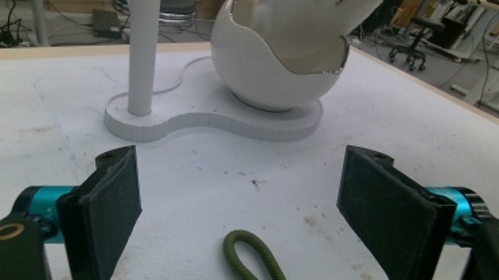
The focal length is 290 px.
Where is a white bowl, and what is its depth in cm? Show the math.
Pixel: (277, 84)
Edge pixels: (211, 38), (333, 85)
Span in pixels = √((333 − 211)² + (85 − 38)²) = 131 px
Real span ≈ 12.5 cm
Distance from the camera = focal length × real span ÷ span in pixels = 290 × 12.5 ÷ 131 = 27.7 cm
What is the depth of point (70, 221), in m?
0.07
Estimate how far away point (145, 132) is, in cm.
24.4
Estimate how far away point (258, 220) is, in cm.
20.9
